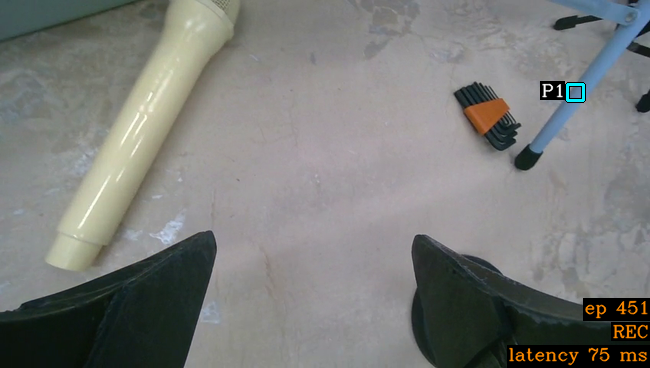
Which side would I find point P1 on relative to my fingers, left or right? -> Right
